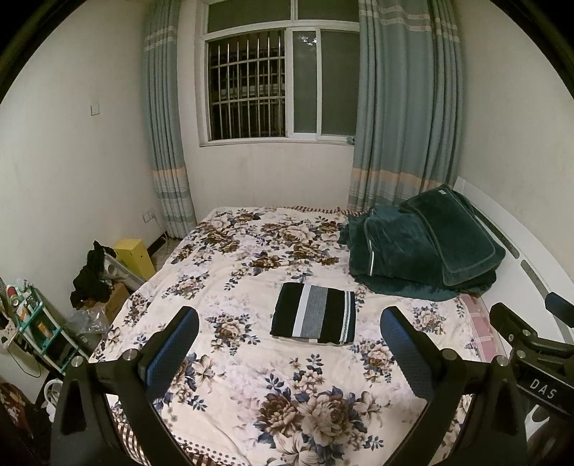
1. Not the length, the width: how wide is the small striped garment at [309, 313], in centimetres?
Approximately 30.2 cm.
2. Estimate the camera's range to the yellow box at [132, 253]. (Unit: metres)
Approximately 1.381 m.
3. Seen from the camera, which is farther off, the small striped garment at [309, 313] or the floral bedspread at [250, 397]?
The small striped garment.
